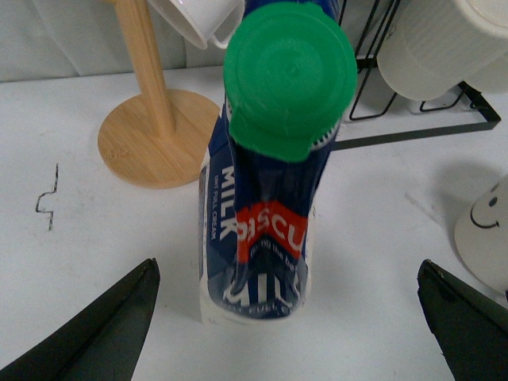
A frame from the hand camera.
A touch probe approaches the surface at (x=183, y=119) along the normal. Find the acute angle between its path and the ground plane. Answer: 88 deg.
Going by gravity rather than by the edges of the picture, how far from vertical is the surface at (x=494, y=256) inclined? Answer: 4 deg.
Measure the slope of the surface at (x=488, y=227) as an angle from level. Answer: 90 deg.
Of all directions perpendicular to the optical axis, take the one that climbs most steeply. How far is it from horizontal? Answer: 34 deg.
